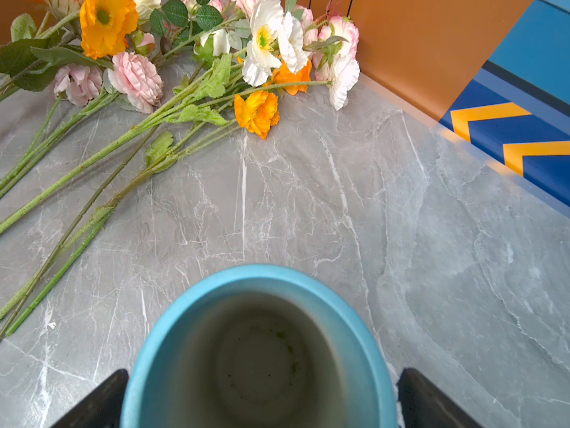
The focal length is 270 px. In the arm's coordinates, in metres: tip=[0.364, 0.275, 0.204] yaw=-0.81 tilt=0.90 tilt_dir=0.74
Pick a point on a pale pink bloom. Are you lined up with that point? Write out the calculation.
Pale pink bloom: at (135, 79)
Going straight down, the gripper lands at: (257, 368)
Error right in the image ≈ -0.158 m
Error up in the image ≈ 0.314 m
Image right, in the arm's axes = (cos(yaw), sin(yaw)) = (cos(-0.81), sin(-0.81)) = (0.689, -0.724)
Image up, in the arm's axes = (-sin(yaw), cos(yaw)) = (0.724, 0.689)
Move = error right * image right + error up * image up = -0.158 * (0.689, -0.724) + 0.314 * (0.724, 0.689) = (0.118, 0.331) m
New position = tip + move = (0.364, 0.275) + (0.118, 0.331) = (0.482, 0.606) m
Distance to move = sqrt(0.118^2 + 0.331^2) = 0.351 m
Lined up (within 0.02 m)? 0.351 >= 0.02, so no
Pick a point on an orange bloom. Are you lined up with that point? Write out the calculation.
Orange bloom: at (257, 113)
Going straight down, the gripper lands at: (257, 368)
Error right in the image ≈ -0.001 m
Error up in the image ≈ 0.287 m
Image right, in the arm's axes = (cos(yaw), sin(yaw)) = (cos(-0.81), sin(-0.81)) = (0.689, -0.724)
Image up, in the arm's axes = (-sin(yaw), cos(yaw)) = (0.724, 0.689)
Move = error right * image right + error up * image up = -0.001 * (0.689, -0.724) + 0.287 * (0.724, 0.689) = (0.207, 0.198) m
New position = tip + move = (0.364, 0.275) + (0.207, 0.198) = (0.571, 0.473) m
Distance to move = sqrt(0.207^2 + 0.198^2) = 0.286 m
Lined up (within 0.02 m)? 0.286 >= 0.02, so no
